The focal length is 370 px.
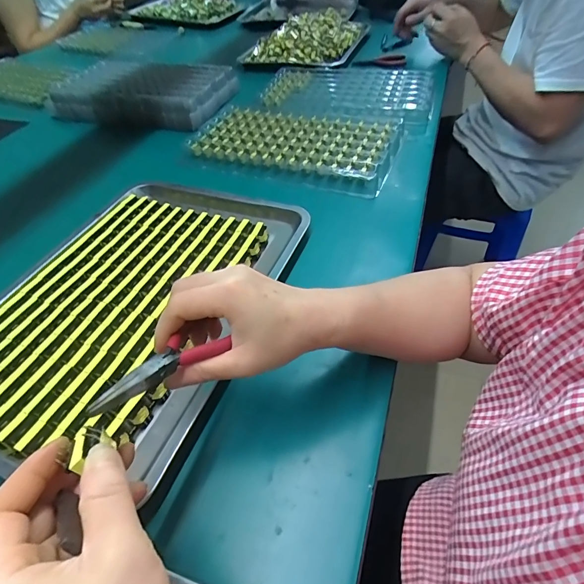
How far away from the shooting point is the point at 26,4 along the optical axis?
120.3 cm

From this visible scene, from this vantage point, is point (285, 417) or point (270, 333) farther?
point (285, 417)

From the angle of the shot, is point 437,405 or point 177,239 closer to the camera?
point 177,239

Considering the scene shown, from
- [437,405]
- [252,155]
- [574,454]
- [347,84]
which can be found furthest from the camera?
[347,84]

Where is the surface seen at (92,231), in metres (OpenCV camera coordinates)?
(-0.261, -0.080, 0.481)

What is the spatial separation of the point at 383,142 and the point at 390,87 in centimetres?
21.6

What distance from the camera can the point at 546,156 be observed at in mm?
819

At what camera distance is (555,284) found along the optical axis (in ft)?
0.80

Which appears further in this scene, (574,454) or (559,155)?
(559,155)

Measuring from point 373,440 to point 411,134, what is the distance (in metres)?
0.54

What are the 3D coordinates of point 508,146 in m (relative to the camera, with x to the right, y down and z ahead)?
(0.516, -0.345, 0.873)

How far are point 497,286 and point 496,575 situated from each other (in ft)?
0.63

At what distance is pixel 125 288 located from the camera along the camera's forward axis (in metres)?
0.41

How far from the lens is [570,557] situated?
172 millimetres

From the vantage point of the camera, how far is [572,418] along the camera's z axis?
0.19 meters

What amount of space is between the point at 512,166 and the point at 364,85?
1.327 ft

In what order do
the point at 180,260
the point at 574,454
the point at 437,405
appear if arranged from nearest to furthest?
the point at 574,454 → the point at 180,260 → the point at 437,405

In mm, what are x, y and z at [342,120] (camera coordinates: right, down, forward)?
(89, -303, 649)

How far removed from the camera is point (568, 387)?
21.5cm

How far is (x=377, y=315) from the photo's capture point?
277mm

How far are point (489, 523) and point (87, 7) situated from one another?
5.382 ft

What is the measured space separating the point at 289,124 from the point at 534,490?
635mm

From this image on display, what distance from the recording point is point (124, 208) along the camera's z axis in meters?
0.51
